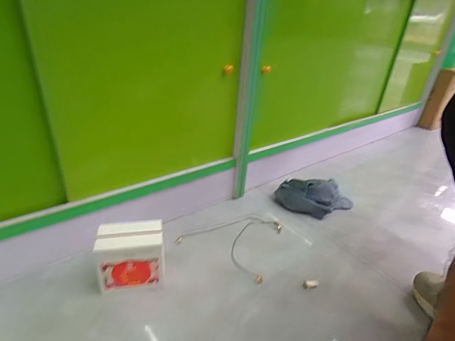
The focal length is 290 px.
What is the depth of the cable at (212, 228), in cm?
69.8
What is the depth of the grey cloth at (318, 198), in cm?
81.5
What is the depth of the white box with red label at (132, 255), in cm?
53.9
